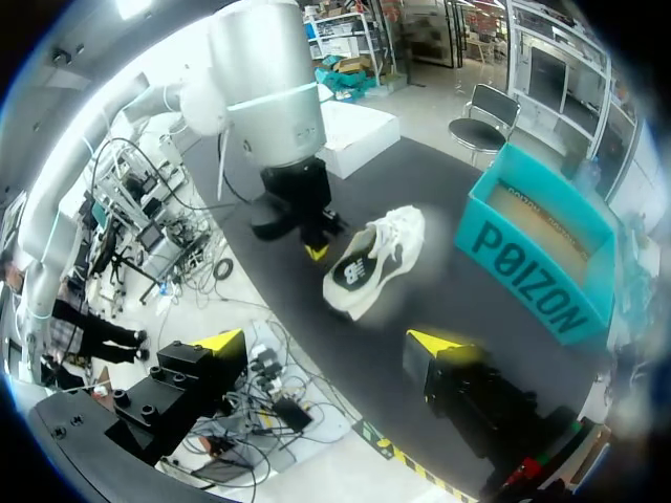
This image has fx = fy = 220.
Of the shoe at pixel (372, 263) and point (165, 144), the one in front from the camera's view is the shoe at pixel (372, 263).
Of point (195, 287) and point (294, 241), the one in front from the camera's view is point (294, 241).
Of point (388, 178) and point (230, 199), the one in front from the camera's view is point (388, 178).
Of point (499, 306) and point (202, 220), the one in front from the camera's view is point (499, 306).
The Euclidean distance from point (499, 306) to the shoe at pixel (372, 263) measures 30 centimetres.
